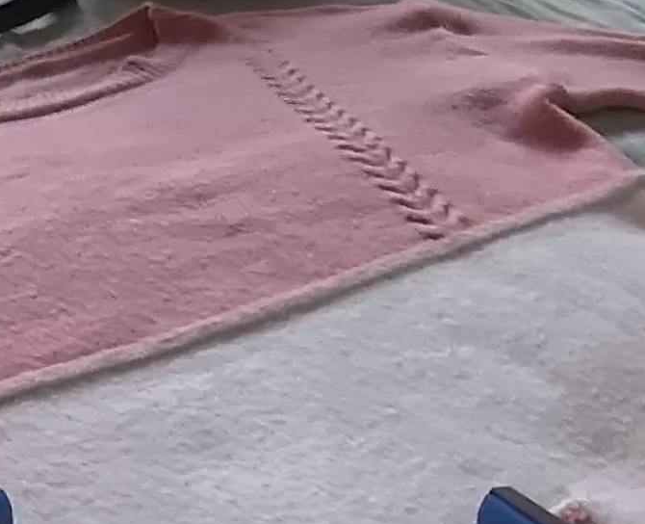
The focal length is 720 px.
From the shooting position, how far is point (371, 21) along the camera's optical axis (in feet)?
1.39

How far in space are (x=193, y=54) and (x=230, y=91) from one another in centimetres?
6.3

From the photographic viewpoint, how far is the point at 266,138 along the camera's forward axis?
0.31 meters

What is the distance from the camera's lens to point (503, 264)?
0.24m

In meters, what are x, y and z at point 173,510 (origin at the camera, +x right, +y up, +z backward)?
(-0.035, -0.060, -0.162)

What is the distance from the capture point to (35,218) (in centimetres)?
25.8

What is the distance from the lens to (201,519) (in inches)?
6.34

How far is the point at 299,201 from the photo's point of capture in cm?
26.8

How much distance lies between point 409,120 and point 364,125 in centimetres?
2.2

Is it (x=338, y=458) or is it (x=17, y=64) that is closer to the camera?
(x=338, y=458)

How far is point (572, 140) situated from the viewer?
12.14 inches

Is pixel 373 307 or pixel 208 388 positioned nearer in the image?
pixel 208 388

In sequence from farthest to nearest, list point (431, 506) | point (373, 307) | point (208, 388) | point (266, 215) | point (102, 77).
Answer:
point (102, 77), point (266, 215), point (373, 307), point (208, 388), point (431, 506)

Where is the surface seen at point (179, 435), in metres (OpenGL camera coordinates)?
(-0.037, -0.045, -0.181)

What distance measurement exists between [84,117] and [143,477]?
21.5cm

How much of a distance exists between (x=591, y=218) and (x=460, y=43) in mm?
174

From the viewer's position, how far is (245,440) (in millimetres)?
181

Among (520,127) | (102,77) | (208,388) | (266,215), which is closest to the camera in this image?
(208,388)

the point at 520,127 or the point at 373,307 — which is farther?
the point at 520,127

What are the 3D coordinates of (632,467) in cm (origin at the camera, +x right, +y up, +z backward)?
(8.5, -5.4, -17.7)

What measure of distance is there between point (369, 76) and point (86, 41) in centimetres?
18.6

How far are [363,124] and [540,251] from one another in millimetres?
109

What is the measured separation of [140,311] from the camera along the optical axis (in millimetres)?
219
